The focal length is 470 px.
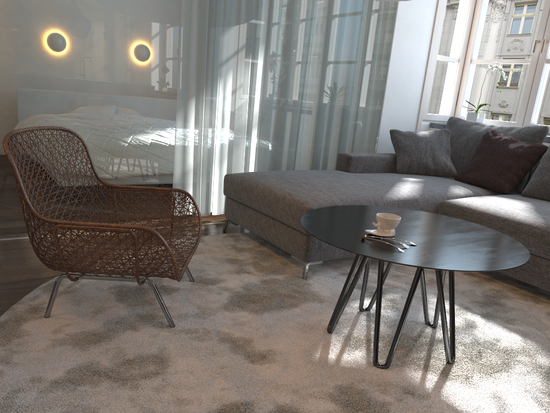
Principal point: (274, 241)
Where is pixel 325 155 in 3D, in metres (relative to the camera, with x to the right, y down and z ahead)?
(0.41, -0.70, 3.82)

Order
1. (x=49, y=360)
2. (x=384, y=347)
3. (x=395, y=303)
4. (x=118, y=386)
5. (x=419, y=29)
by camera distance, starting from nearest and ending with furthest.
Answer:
(x=118, y=386), (x=49, y=360), (x=384, y=347), (x=395, y=303), (x=419, y=29)

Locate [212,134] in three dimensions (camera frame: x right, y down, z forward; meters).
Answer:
(-0.43, -0.74, 3.24)

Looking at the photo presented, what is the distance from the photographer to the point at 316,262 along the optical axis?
2558 millimetres

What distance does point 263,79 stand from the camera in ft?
10.9

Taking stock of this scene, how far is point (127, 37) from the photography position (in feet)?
9.09

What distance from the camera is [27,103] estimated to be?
102 inches

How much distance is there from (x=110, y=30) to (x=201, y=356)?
202cm

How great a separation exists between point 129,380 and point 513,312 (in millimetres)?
1835

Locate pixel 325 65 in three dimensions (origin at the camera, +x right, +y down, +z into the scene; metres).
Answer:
(0.38, -1.33, 3.56)

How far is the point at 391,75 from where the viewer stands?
3945 mm

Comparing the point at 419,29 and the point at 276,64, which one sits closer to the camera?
the point at 276,64

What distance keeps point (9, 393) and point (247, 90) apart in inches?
97.0

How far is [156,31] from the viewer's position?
2849 mm

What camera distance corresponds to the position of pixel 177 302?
2121 millimetres

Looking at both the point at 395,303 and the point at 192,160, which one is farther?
the point at 192,160

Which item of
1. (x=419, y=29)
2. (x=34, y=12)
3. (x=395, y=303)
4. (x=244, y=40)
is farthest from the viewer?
(x=419, y=29)

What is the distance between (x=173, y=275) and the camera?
5.92 ft

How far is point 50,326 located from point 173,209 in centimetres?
80

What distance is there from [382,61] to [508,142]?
120cm

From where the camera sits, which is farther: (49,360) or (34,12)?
(34,12)

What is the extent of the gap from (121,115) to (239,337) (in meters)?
1.72

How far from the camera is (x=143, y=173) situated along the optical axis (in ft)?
10.0
